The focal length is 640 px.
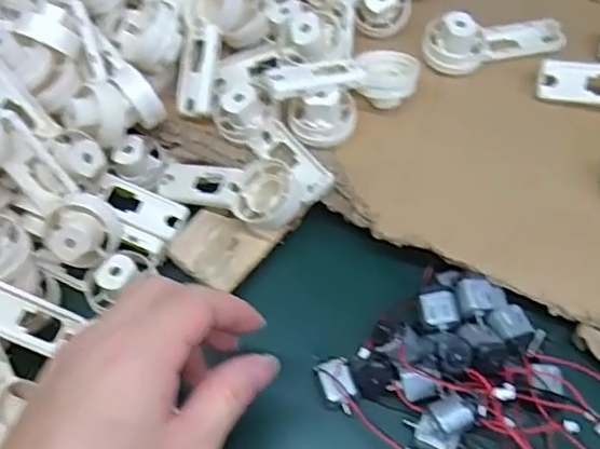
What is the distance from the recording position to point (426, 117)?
0.429 meters

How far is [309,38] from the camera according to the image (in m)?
0.384

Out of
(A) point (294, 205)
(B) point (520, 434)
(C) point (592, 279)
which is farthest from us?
(C) point (592, 279)

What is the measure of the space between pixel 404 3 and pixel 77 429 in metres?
0.338

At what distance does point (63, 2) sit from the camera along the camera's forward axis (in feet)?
1.294

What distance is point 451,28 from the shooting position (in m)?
0.403

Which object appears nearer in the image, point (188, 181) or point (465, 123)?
point (188, 181)

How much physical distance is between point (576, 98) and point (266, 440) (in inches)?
10.91

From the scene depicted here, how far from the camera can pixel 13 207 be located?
37.3 cm

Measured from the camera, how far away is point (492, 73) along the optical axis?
429mm

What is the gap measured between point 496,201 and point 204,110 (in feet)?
0.658

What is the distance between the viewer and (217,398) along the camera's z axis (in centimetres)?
25.7

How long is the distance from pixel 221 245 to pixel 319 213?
62 millimetres

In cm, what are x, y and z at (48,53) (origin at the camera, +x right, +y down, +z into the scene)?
(-14.7, -10.0, 37.4)

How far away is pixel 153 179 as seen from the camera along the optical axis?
1.303 feet

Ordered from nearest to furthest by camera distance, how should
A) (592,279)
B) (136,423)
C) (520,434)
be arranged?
1. (136,423)
2. (520,434)
3. (592,279)

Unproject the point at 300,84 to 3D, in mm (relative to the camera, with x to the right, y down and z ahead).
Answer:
(0, -81, 371)

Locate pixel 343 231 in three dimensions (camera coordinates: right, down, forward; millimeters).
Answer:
(26, 4, 386)

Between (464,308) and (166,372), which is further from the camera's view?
(464,308)

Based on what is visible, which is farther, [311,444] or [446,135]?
[446,135]

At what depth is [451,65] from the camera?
1.344 ft

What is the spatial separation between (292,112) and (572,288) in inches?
8.13

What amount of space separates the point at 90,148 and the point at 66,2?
100mm
